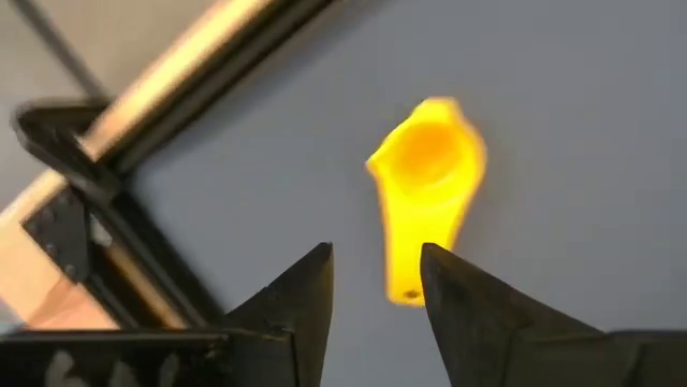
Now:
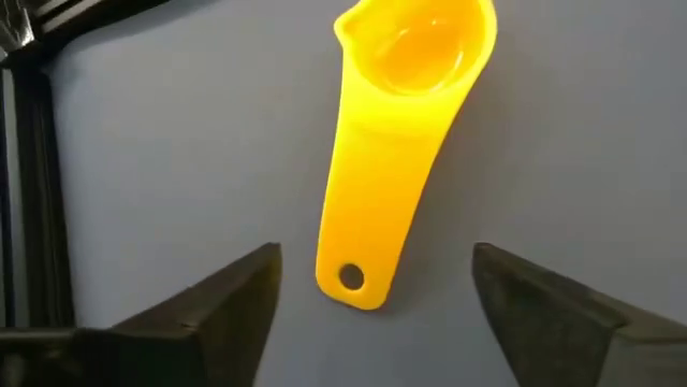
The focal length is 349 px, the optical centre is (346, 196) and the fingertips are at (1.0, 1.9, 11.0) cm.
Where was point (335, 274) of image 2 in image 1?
[402, 293]
